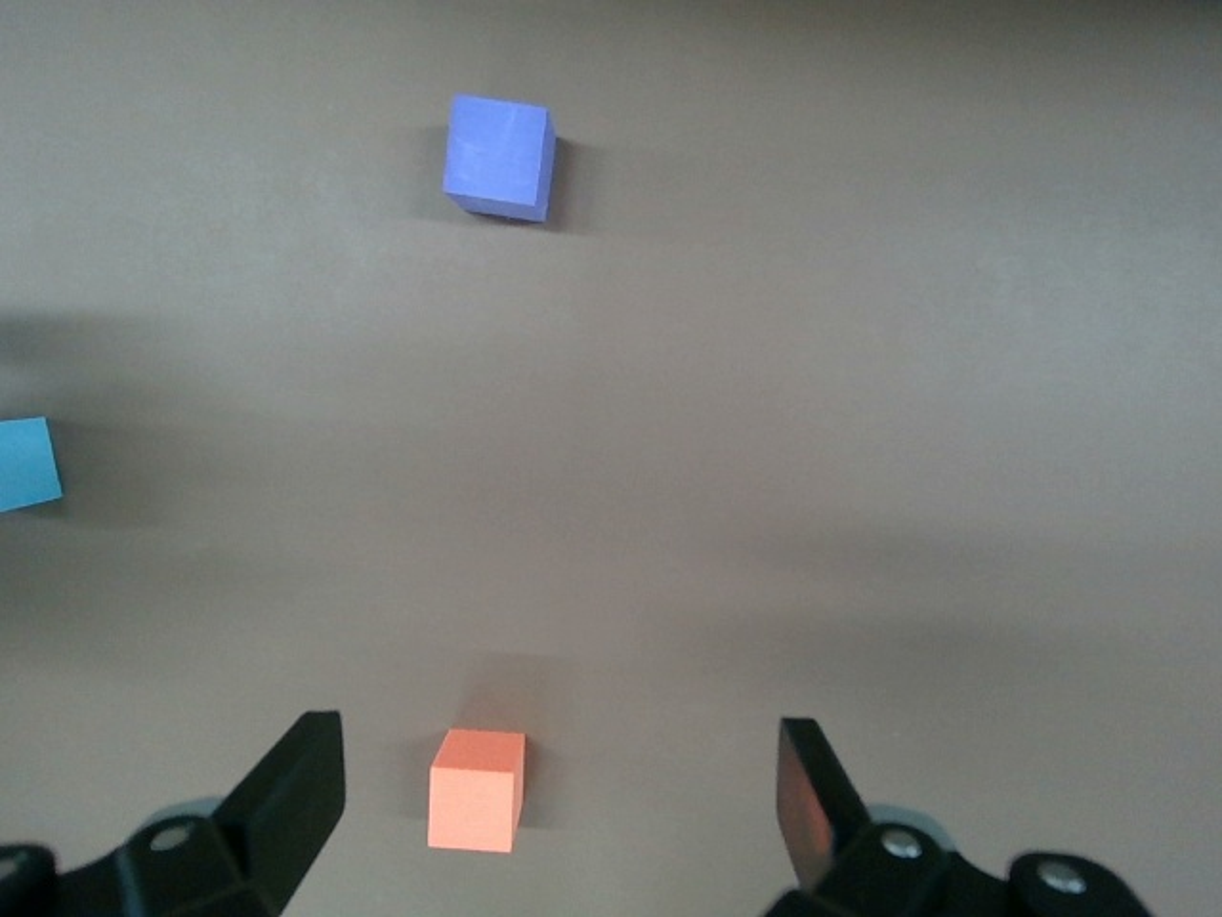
Input: Let me know whether the orange block at [478, 788] exceeds 10 cm in width.
a: No
b: Yes
Output: a
